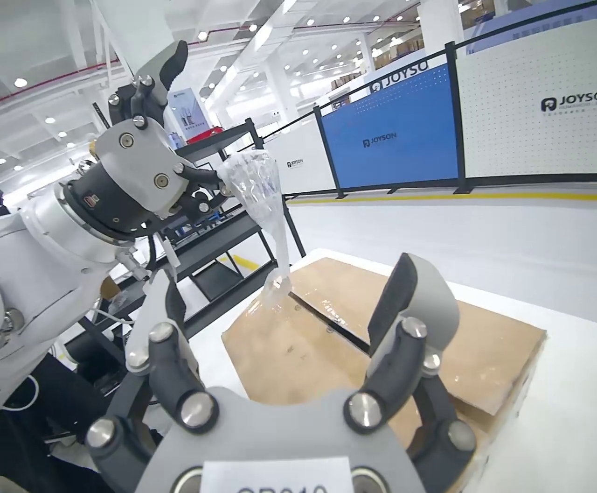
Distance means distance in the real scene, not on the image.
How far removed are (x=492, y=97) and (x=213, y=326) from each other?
232.0 cm

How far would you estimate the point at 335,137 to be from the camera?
2.585 meters

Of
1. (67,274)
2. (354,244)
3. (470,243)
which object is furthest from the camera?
(354,244)

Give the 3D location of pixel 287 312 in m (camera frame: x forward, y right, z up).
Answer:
(0.336, -0.005, -0.097)

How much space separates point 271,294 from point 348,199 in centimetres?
248.7

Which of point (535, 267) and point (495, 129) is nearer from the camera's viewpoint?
point (535, 267)

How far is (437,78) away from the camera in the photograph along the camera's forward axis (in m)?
1.659

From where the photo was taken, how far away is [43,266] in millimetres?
171

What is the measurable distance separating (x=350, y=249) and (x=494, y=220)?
97.1cm

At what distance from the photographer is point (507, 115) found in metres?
1.479

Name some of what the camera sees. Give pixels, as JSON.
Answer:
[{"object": "clear bag", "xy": [260, 187]}]

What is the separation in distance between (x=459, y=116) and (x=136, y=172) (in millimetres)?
2347

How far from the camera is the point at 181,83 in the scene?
322.8 cm

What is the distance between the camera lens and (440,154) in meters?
1.926

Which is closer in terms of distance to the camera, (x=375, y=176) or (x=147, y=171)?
(x=147, y=171)

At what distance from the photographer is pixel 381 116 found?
2111 millimetres

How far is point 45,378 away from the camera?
0.523 meters

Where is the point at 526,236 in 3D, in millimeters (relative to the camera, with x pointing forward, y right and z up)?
(1196, 1356, 66)
